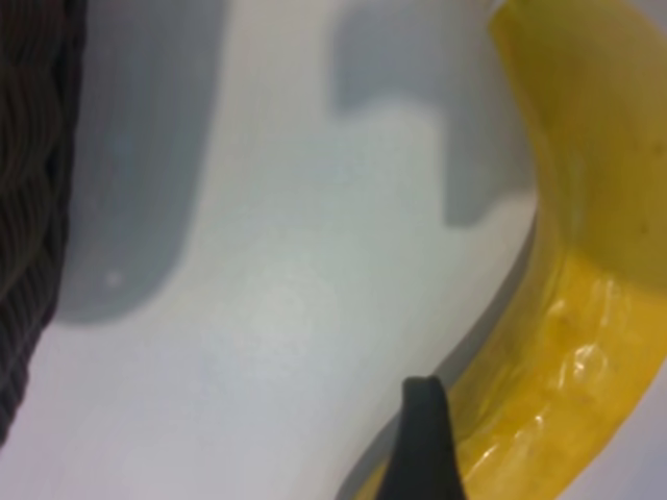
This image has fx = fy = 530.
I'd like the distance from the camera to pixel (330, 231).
15.3 cm
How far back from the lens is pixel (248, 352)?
16.2 cm
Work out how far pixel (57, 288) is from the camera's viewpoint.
15.9 cm
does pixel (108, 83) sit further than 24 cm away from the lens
no
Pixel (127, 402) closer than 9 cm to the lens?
no
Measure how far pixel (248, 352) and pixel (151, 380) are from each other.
3.2 cm
